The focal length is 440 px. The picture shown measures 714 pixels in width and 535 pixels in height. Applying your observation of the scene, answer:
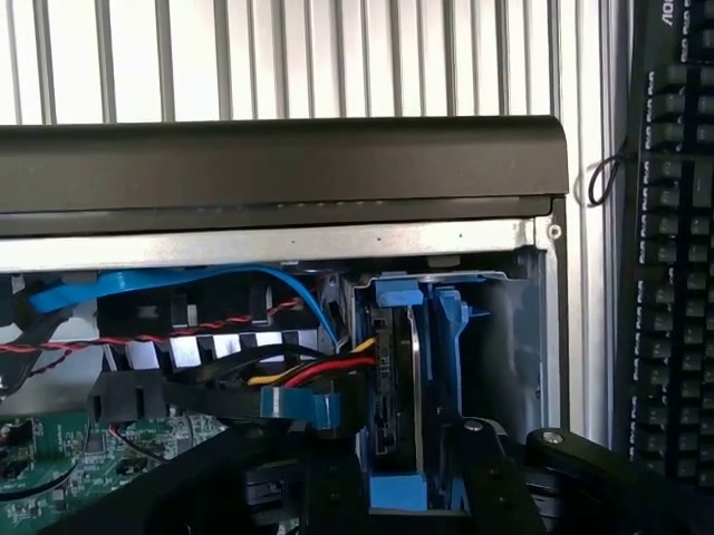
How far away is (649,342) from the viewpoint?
0.307 metres

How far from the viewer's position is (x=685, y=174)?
0.306m

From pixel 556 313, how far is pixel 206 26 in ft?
0.991

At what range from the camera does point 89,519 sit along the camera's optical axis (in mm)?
71

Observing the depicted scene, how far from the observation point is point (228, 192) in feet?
0.467

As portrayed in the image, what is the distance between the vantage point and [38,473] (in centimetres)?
28.9

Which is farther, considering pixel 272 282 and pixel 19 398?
pixel 19 398

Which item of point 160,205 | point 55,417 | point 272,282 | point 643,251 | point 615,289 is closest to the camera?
point 160,205

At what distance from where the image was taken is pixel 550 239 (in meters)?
0.154

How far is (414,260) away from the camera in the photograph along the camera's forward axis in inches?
6.60

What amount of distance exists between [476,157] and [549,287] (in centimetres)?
5.3

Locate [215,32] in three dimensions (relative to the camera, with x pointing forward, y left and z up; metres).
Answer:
(0.310, 0.100, 0.171)

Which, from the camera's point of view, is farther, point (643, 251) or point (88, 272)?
point (643, 251)

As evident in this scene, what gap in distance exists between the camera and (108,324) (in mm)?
208

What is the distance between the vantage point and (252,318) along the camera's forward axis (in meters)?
0.206

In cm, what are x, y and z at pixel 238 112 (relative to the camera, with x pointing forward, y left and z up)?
(31.5, 8.5, 11.5)

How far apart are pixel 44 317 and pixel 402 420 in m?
0.149

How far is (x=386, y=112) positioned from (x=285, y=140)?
0.200 m

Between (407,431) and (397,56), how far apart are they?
10.59 inches

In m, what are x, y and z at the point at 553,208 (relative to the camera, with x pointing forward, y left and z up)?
(0.153, -0.069, 0.022)

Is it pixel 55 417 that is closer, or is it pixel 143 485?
pixel 143 485

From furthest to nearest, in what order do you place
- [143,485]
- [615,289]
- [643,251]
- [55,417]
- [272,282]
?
[615,289] → [643,251] → [55,417] → [272,282] → [143,485]

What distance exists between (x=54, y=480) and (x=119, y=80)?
0.277m
